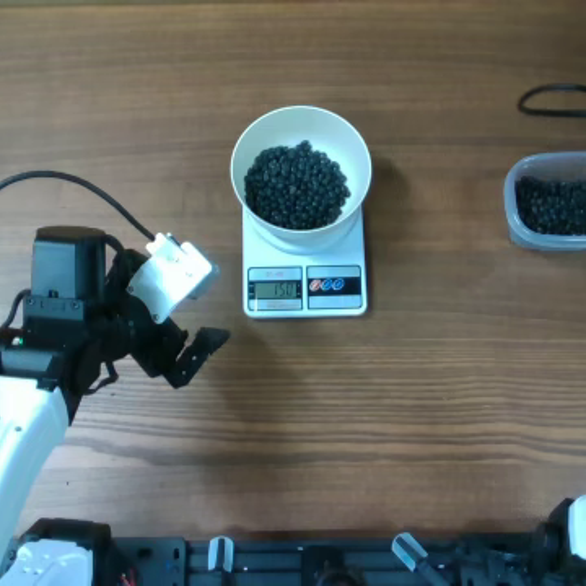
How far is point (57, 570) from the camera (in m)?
0.62
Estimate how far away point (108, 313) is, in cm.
68.4
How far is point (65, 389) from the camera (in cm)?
56.2
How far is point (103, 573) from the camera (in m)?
0.70
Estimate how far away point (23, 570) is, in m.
0.61
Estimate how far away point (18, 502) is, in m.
0.51
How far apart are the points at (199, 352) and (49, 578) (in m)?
0.24
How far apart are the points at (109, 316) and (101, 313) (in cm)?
1.7
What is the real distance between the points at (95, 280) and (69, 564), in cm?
24.5
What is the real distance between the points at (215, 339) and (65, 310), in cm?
16.6
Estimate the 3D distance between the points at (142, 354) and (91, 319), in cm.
9.1
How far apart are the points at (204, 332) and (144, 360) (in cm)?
6.7
